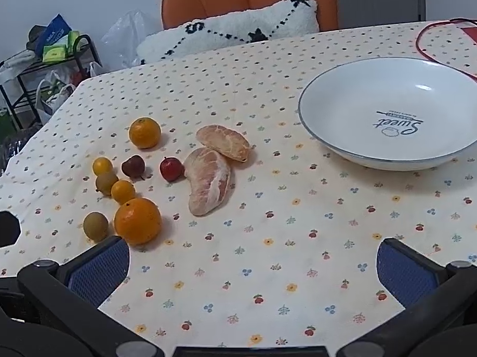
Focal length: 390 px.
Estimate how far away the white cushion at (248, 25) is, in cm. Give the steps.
Real span ≈ 48.0 cm
Endpoints: (137, 49), (316, 11)
Span in pixels = √((316 − 137)² + (49 − 11)²) = 183 px
Distance from the camera = focal length × real span / span in pixels = 390 × 48.0 / 183 = 102.3 cm
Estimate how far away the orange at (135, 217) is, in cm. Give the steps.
Real span ≈ 3.9 cm
Endpoints: (126, 202), (149, 240)
Span in pixels = √((149 − 126)² + (240 − 202)²) = 44 px
Distance from the camera = focal length × real span / span in pixels = 390 × 3.9 / 44 = 34.6 cm
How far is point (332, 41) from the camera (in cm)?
62.9
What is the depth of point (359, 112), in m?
0.432
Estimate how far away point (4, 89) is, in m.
2.044
